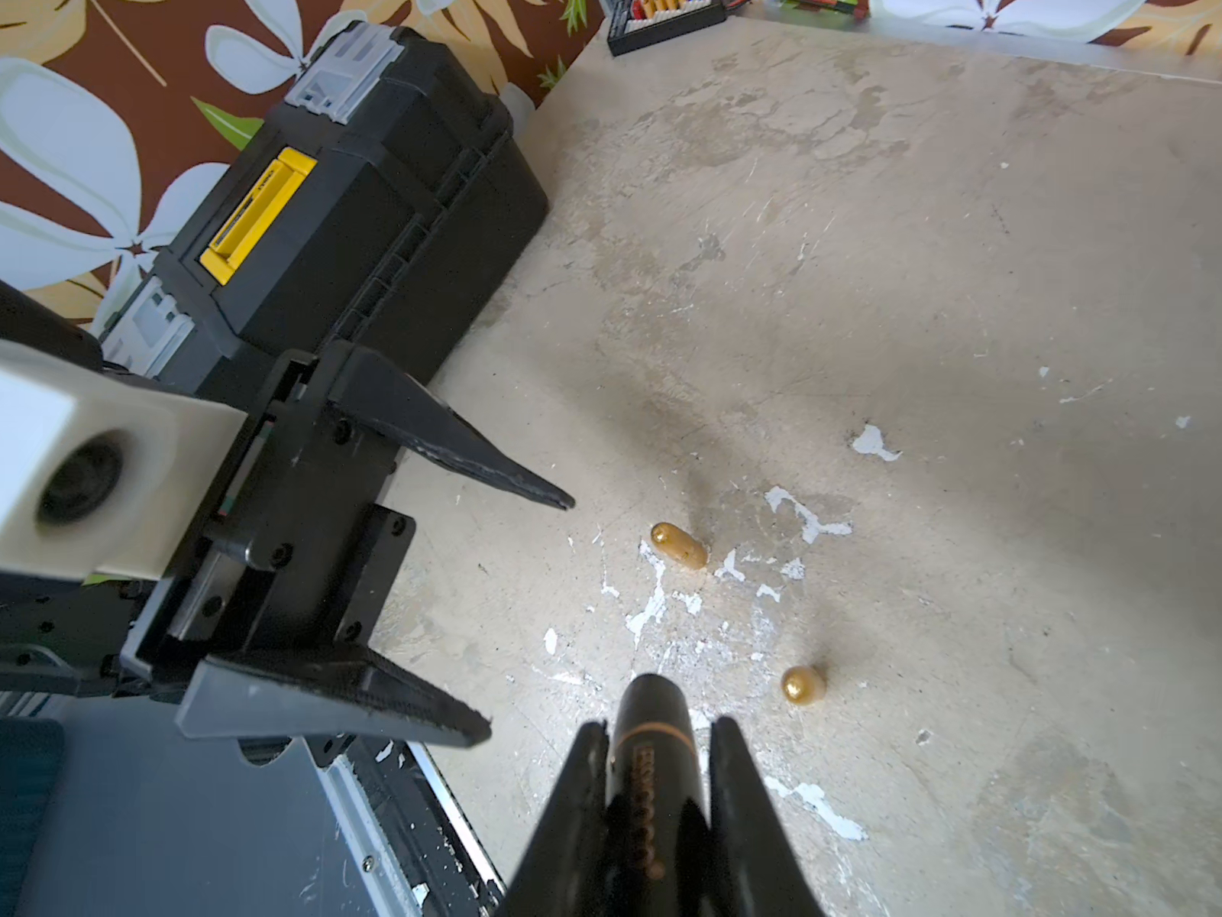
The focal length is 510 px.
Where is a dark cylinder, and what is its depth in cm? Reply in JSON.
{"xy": [656, 800], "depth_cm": 7.8}
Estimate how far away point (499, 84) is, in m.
0.655
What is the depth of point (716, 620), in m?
0.358
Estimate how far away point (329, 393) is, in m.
0.165
